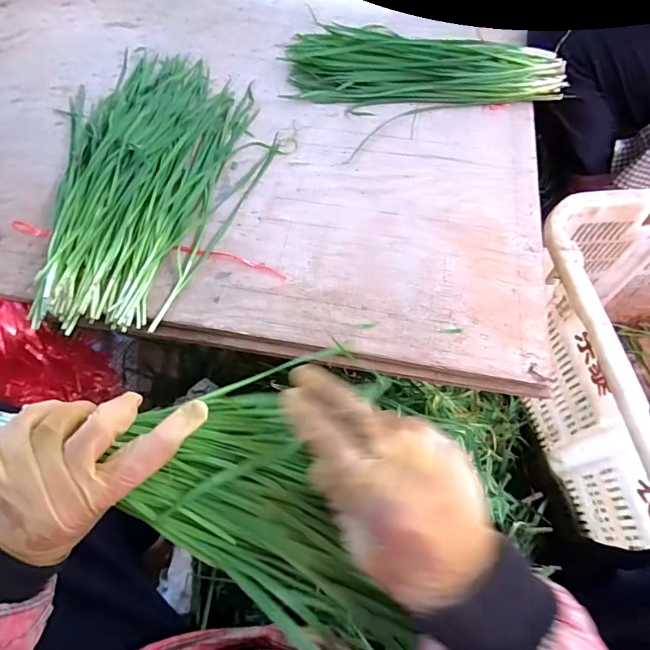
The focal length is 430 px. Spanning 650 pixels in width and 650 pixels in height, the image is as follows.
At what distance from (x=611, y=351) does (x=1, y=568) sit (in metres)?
0.595

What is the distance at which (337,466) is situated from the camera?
229 mm

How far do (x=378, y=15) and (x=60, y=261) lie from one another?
27.39 inches

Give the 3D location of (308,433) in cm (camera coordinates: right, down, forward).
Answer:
(-0.9, 6.0, 23.8)

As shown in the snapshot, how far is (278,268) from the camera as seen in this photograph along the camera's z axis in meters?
0.513

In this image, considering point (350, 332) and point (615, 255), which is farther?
point (615, 255)

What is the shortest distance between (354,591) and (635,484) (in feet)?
1.372

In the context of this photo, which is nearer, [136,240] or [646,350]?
[136,240]

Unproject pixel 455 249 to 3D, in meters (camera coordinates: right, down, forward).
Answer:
(0.159, -0.092, 0.524)

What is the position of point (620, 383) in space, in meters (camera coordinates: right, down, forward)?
(0.336, 0.067, 0.490)

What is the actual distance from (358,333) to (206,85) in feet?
1.596

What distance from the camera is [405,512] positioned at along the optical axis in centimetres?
21.3

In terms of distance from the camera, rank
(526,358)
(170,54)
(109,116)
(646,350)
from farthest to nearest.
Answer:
1. (646,350)
2. (170,54)
3. (109,116)
4. (526,358)

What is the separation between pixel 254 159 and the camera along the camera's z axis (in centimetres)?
60.0

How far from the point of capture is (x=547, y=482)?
0.692 metres

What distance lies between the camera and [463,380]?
0.466 metres

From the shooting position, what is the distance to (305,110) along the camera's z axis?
2.133 ft

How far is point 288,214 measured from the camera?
0.551m

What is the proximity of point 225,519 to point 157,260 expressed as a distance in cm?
32.6

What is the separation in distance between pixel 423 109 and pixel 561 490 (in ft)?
2.033

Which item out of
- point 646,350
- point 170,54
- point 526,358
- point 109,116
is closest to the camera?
point 526,358

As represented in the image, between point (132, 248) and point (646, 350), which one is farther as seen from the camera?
point (646, 350)

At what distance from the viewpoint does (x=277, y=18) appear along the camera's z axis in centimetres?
75.9
